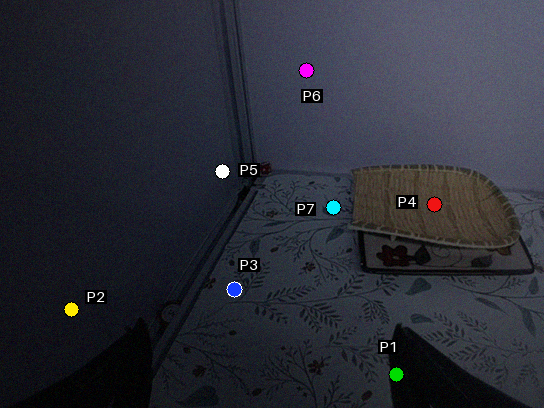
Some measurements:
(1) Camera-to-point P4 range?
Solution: around 0.334 m
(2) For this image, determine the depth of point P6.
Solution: around 0.405 m
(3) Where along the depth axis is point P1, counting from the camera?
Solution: around 0.083 m
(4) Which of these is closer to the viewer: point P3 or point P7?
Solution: point P3
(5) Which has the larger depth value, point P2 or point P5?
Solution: point P5
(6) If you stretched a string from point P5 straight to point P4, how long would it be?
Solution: around 0.313 m
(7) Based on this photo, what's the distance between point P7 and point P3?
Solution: around 0.175 m
